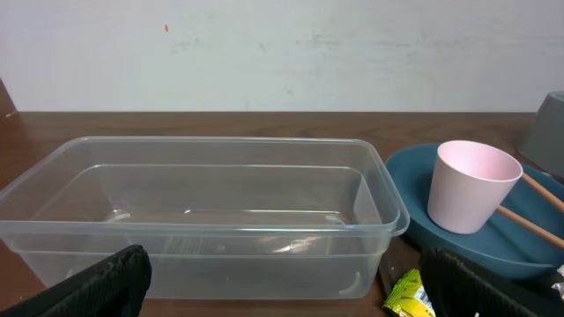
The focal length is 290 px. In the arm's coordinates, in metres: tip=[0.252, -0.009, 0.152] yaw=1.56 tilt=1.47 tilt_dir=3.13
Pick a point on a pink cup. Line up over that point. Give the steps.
Pink cup: at (470, 184)
Spot straight below the gripper: below the image
Gap right in the image ≈ 0.178 m
Gap up in the image ≈ 0.152 m
Image right, in the arm's axes = (cos(yaw), sin(yaw)) = (cos(1.56), sin(1.56)) = (0.011, 1.000)
Image up, in the arm's axes = (-sin(yaw), cos(yaw)) = (-1.000, 0.011)
Move = gap right · image right + gap up · image up = 0.178 · (0.011, 1.000) + 0.152 · (-1.000, 0.011) = (-0.150, 0.180) m
New position = tip + move = (0.252, -0.009) + (-0.150, 0.180) = (0.102, 0.171) m
Length of the move = √((-0.150)² + 0.180²) = 0.234 m
Lined up before the move (within 0.02 m)? 0.234 ≥ 0.02, so no
